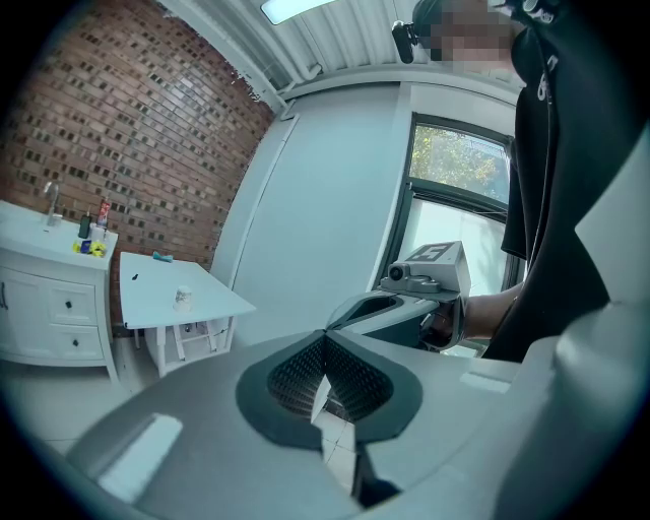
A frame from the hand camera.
closest to cam between the cup at (184, 298) and the surface at (285, 216)? Reply in plain English. Answer: Of the cup at (184, 298) and the surface at (285, 216), the shallower in depth is the cup at (184, 298).
What depth does the camera see the surface at (436, 218) at? Roughly is fine. Reply in plain English. Answer: The surface at (436, 218) has a depth from the camera of 0.88 m.
Which one is less deep in the scene, the surface at (259, 283) or the surface at (381, 195)? Reply in plain English. Answer: Of the surface at (259, 283) and the surface at (381, 195), the camera is closer to the surface at (381, 195).
Let me know the depth of the surface at (271, 136). Roughly is fine. Reply in plain English. Answer: The distance between the camera and the surface at (271, 136) comes out to 1.26 m.
Report the depth value at the surface at (413, 307). Roughly is fine. Reply in plain English. Answer: The distance between the camera and the surface at (413, 307) comes out to 0.12 m.
